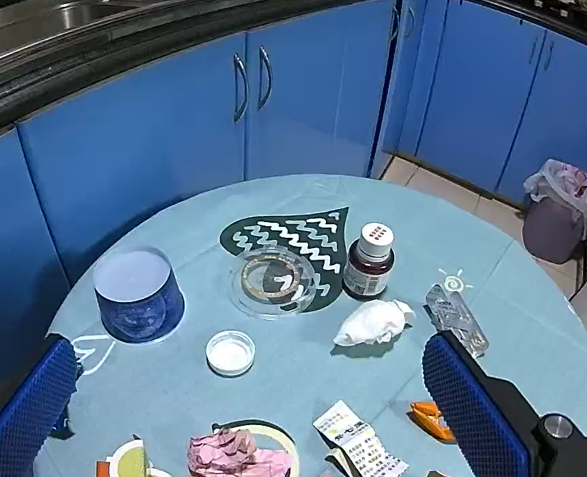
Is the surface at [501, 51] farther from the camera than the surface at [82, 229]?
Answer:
yes
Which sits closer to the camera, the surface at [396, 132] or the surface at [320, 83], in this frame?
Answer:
the surface at [320, 83]
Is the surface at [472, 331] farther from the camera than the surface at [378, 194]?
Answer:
no
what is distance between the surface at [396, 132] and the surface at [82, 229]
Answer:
approx. 138.6cm
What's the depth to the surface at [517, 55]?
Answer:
approx. 125.4cm
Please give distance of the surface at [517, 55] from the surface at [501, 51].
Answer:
approx. 6.1cm
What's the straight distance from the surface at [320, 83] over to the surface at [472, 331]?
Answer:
approx. 65.6cm
